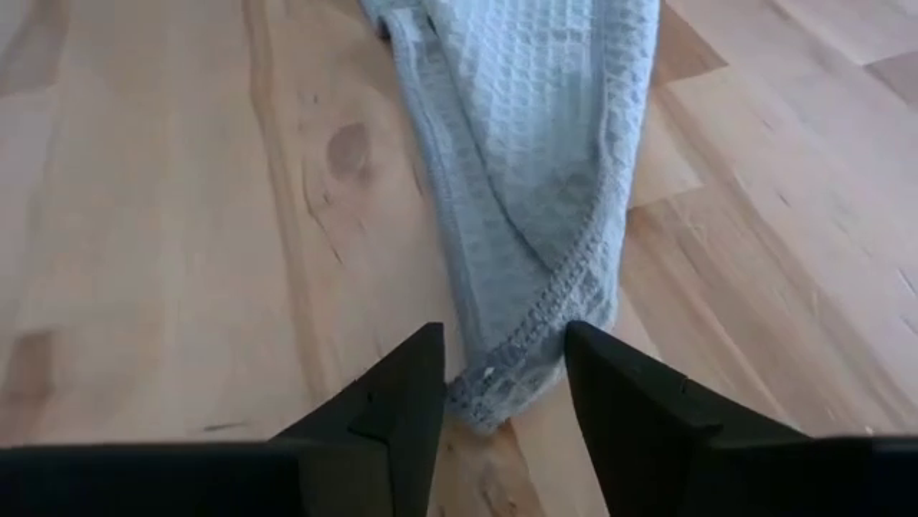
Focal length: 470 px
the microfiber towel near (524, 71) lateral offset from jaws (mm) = right: 9
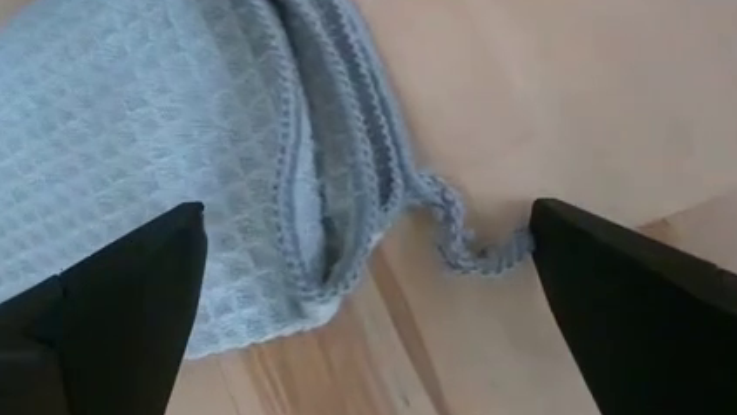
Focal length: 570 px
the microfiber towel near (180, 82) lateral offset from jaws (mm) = left: 45
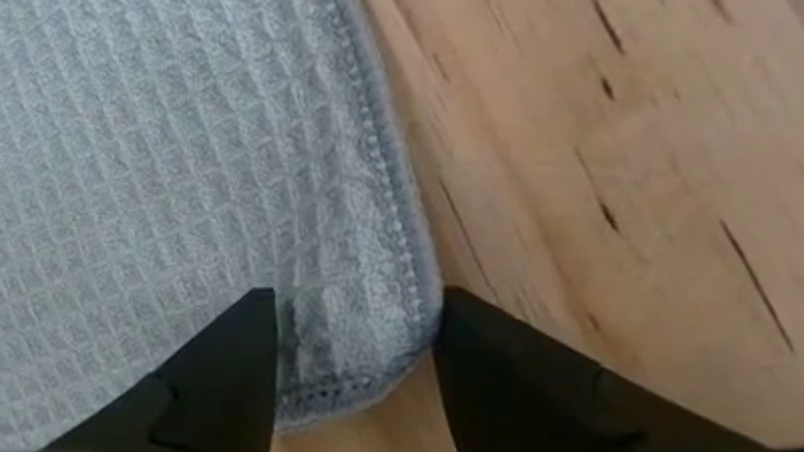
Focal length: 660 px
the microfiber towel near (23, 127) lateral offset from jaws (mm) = left: 72
